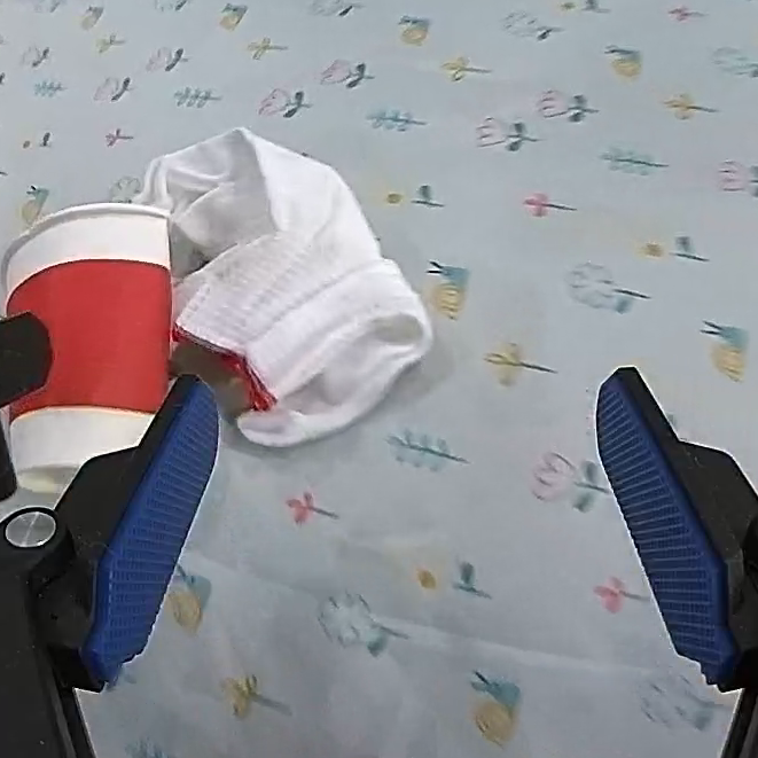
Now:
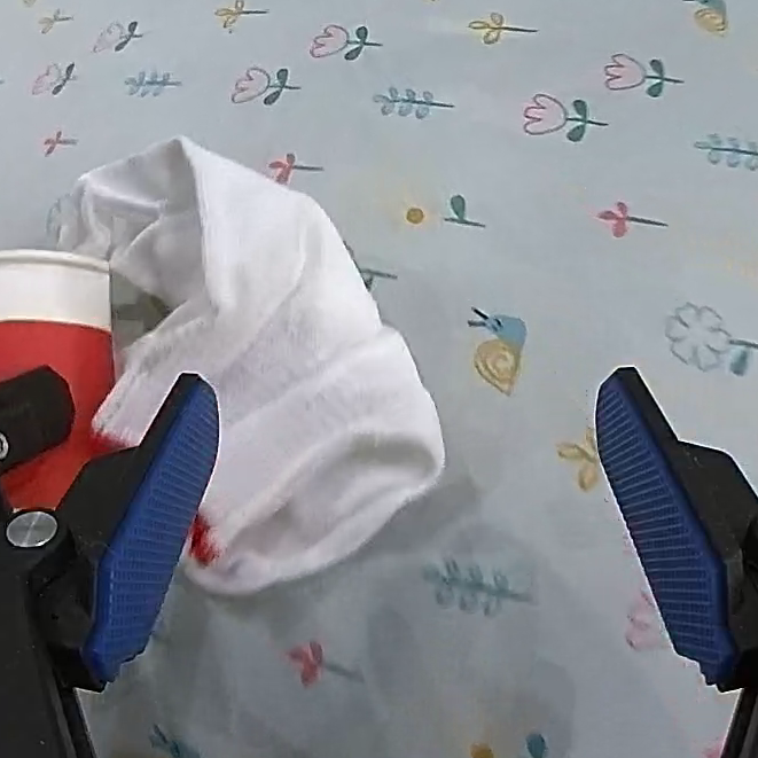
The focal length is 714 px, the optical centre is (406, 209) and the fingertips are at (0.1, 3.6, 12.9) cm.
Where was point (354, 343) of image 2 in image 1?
[366, 263]
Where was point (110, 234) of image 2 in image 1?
[173, 201]
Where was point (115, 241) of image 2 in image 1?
[176, 206]
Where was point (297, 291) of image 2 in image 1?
[326, 228]
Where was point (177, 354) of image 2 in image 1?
[244, 264]
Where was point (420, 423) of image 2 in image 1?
[415, 312]
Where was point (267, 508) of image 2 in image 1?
[305, 375]
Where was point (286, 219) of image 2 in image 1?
[318, 180]
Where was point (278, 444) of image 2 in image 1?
[313, 329]
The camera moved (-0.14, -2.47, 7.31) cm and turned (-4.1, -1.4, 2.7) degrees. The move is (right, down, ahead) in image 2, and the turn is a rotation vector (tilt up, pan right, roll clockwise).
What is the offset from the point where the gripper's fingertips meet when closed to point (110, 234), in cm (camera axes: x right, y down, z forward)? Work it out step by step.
In image 1: (173, 201)
Lens distortion: too large to triangulate
Estimated depth ≈ 17.5 cm
Right of the camera ≈ -7.7 cm
Down from the camera ≈ 0.6 cm
From the fingertips = (right, down, depth) - fingertips = (-7.7, 0.6, 17.5) - (0.1, 3.6, 12.9) = (-7.8, -3.0, 4.6) cm
Between the fingers? no
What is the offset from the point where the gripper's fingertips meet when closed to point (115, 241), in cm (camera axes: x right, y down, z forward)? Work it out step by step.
In image 1: (176, 206)
Lens distortion: large, but it has little effect on this depth
Without the rotation = (176, 206) rotated by (4.1, 1.4, -2.7) degrees = (194, 165)
Shift in x = 194 - 115 = 79 px
Pixels from centre = 194 - 406 = -212 px
Depth = (focal length · move right - pixels from centre · move ahead) / shift = (714 · (-0.14) - (-212) · 7.31) / 79 = (-99.96 - (-1549.72)) / 79 = 1449.76 / 79 = 18.4 cm
Right of the camera ≈ -8.0 cm
Down from the camera ≈ 0.9 cm
From the fingertips = (right, down, depth) - fingertips = (-8.0, 0.9, 18.4) - (0.1, 3.6, 12.9) = (-8.1, -2.7, 5.5) cm
Between the fingers? no
